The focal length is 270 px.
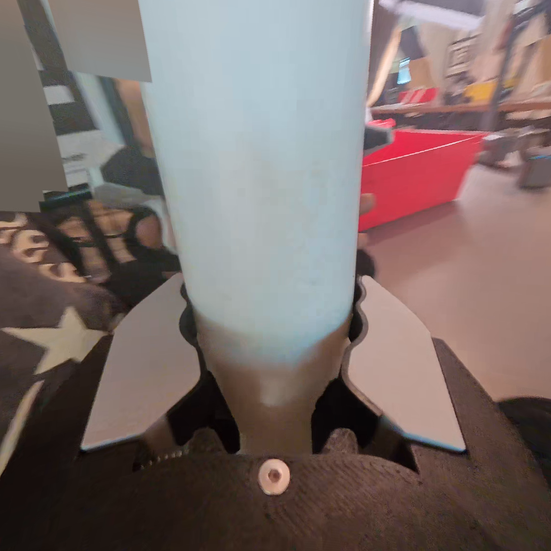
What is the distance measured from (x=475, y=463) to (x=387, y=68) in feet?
4.149

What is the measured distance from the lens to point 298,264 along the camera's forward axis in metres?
0.083

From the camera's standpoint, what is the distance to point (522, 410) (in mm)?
161

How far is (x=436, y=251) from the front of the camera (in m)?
0.363

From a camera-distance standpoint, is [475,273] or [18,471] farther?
[475,273]

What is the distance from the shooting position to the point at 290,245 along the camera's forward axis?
81 mm

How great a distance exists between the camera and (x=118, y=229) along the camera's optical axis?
1.469 feet

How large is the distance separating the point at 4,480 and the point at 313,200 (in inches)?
3.66

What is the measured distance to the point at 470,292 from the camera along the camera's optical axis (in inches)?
11.18

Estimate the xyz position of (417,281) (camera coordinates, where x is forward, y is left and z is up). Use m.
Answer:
(0.309, -0.164, -0.009)

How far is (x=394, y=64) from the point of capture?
12.049 feet

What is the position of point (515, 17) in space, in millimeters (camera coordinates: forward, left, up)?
(684, -573, 612)

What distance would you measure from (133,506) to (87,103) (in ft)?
1.749

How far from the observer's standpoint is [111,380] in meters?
0.070

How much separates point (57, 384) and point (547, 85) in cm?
254.7

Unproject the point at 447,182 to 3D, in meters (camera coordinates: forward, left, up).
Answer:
(0.457, -0.286, 0.152)

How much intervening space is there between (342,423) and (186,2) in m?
0.109

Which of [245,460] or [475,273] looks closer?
[245,460]

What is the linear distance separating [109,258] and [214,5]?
35.3cm

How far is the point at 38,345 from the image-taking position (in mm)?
151
